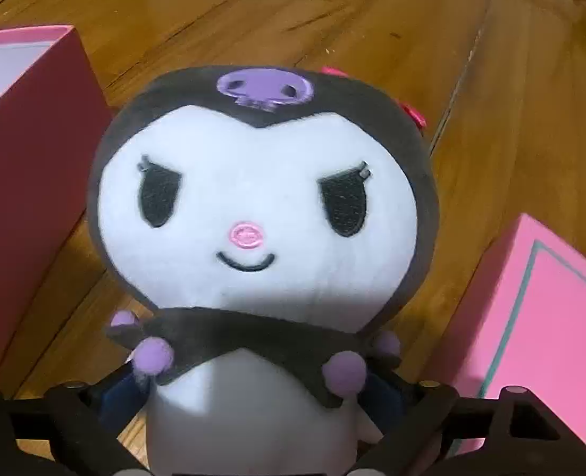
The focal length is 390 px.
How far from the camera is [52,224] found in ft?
0.638

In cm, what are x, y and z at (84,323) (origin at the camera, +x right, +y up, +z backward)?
(-11.7, -4.7, -19.8)

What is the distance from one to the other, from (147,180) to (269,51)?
28.2cm

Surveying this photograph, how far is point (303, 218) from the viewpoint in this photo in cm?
9.1

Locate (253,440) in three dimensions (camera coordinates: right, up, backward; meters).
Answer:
(-0.008, -0.046, -0.081)

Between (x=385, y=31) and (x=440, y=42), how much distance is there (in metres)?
0.061

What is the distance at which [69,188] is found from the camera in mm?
201

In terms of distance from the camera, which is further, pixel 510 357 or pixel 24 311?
pixel 24 311

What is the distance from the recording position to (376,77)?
0.321m

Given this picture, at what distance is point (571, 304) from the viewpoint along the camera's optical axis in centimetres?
16.3

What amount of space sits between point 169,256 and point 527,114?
0.366 m

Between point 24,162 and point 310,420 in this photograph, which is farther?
point 24,162

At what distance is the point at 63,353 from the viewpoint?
18.7 cm

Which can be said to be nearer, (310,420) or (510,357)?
(310,420)

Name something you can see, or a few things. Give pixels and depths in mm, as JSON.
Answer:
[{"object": "plush toy", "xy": [254, 202], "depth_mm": 92}, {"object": "open pink box", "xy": [3, 160], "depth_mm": 145}, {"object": "pink lid", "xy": [572, 330], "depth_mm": 156}]

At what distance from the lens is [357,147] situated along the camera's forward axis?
0.309 ft

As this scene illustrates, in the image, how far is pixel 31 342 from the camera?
0.188 meters
